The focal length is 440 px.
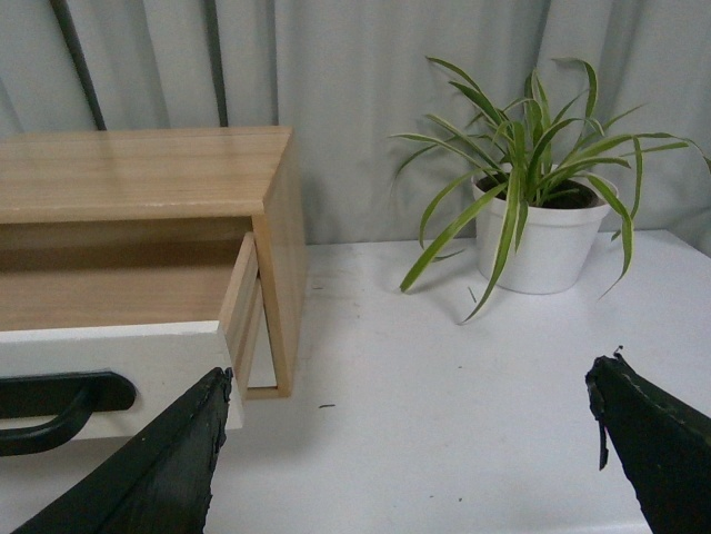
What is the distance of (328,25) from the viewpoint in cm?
53.7

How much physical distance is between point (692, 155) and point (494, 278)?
0.408 m

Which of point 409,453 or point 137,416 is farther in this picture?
point 409,453

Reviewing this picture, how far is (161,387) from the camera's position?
0.792 feet

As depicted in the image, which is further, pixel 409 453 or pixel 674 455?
pixel 409 453

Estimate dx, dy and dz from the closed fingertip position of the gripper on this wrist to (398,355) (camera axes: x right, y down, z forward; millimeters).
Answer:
(40, 70, 395)

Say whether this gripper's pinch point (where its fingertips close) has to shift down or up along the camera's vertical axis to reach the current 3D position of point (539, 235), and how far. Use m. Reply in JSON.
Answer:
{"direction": "up", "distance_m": 0.067}

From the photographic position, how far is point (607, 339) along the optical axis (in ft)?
1.673

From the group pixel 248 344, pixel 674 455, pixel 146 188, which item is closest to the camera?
pixel 674 455

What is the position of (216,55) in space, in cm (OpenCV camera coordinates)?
(-17.4, -27.0, 54.7)

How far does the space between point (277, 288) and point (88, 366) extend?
16.6 cm

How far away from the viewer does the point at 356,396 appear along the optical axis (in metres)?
0.444

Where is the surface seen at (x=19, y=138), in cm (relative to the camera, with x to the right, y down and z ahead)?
(-40.5, -16.1, 52.7)

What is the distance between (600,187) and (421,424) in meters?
0.299

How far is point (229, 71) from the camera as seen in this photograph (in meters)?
0.546

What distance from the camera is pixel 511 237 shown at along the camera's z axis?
0.499m

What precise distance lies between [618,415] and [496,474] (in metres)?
0.317

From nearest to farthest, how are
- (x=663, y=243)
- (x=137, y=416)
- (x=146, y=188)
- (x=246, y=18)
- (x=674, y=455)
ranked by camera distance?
(x=674, y=455) → (x=137, y=416) → (x=146, y=188) → (x=246, y=18) → (x=663, y=243)

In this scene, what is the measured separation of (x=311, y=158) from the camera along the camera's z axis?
2.069 feet

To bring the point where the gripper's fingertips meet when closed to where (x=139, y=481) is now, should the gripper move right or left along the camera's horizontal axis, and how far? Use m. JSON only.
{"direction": "left", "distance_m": 0.041}

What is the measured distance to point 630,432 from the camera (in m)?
0.086

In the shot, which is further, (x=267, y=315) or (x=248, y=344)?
(x=267, y=315)

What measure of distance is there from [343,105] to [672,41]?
1.367 ft

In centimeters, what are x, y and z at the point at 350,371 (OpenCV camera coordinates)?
(-0.6, 10.6, 47.5)

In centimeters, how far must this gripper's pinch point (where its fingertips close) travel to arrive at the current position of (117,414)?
21.3

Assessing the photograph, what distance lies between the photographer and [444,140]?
60.8 centimetres

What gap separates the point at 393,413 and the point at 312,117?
39.6cm
